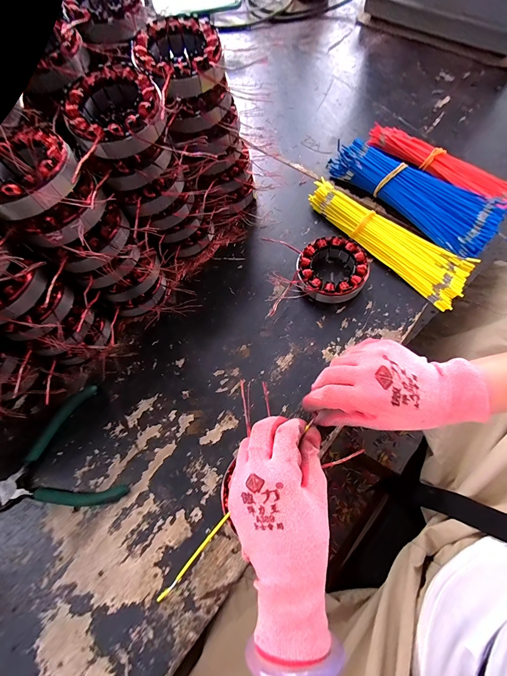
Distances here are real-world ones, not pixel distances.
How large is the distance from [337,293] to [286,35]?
659 millimetres

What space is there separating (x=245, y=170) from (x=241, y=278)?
0.481ft

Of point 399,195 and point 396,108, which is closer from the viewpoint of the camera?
point 399,195

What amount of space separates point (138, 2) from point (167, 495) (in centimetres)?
54.3

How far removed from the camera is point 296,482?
0.22 metres

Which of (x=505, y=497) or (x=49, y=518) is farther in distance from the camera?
(x=505, y=497)

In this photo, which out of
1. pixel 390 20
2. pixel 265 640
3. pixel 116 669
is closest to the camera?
pixel 265 640

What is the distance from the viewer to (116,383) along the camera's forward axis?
0.36m

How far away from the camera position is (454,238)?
38.2 centimetres

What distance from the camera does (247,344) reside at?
14.29 inches

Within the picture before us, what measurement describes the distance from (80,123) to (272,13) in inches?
28.14

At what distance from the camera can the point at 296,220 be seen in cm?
43.2

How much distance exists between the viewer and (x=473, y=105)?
0.50 metres

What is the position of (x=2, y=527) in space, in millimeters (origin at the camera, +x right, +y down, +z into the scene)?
(-261, 197, 301)

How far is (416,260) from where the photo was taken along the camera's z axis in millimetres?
375

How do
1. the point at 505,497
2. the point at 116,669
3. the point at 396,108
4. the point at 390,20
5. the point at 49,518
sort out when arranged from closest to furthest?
the point at 116,669
the point at 49,518
the point at 505,497
the point at 396,108
the point at 390,20

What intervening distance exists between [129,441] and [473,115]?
0.73 meters

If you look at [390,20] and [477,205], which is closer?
[477,205]

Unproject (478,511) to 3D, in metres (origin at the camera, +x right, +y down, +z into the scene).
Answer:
(0.262, 0.202, 0.337)

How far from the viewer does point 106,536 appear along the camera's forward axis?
0.952 feet

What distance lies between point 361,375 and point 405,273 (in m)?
0.21

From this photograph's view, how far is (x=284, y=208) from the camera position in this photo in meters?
0.44

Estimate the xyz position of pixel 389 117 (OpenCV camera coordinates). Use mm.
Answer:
(240, -387, 508)
